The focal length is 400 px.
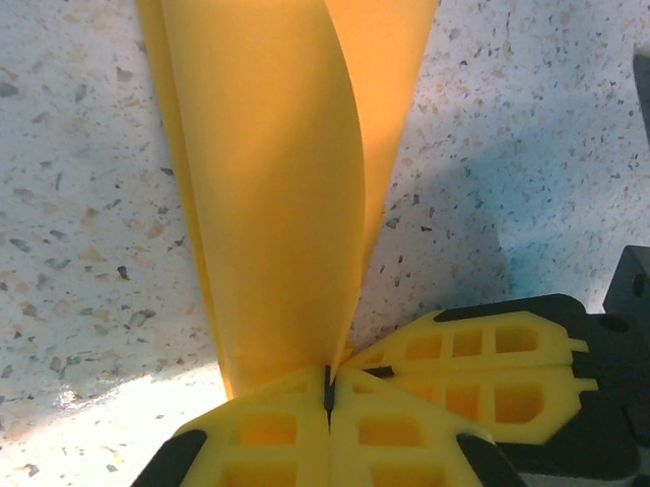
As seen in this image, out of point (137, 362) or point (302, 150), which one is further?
point (137, 362)

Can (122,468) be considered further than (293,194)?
Yes

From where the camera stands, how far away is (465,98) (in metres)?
0.12

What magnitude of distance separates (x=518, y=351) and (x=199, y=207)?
87 millimetres

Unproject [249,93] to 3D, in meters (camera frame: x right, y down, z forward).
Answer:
(-0.014, -0.027, 0.073)

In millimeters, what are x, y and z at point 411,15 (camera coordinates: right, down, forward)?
(22, -57, 98)

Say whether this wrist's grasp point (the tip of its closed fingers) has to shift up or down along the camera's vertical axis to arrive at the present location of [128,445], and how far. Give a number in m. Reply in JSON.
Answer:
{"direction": "down", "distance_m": 0.019}

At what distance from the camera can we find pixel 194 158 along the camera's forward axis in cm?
8.0

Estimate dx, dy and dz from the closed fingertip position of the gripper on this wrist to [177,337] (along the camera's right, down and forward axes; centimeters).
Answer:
(-3.9, -1.0, 0.7)

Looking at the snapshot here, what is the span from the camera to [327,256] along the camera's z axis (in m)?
0.09

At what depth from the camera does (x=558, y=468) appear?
6.9 centimetres

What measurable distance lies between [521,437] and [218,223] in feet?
0.24

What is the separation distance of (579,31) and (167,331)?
0.499 ft

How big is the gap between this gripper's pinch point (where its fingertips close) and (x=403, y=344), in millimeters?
30

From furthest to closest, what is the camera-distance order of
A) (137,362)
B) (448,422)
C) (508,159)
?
(508,159)
(137,362)
(448,422)

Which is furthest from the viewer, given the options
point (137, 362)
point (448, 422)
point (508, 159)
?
point (508, 159)

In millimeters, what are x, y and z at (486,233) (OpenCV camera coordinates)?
(54, -3, 131)

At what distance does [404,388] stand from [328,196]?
0.174ft

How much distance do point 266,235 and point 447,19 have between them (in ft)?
0.26

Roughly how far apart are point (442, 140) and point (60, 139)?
0.10m

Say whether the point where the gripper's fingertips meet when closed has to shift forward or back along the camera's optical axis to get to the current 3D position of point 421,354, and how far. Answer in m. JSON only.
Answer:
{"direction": "forward", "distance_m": 0.020}

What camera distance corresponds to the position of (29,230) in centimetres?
8.2

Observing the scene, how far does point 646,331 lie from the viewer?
98 millimetres

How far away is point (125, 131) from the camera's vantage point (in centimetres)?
8.4

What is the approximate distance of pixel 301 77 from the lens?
73mm

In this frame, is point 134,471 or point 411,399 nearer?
point 411,399

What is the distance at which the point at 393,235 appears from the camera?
11.7 cm
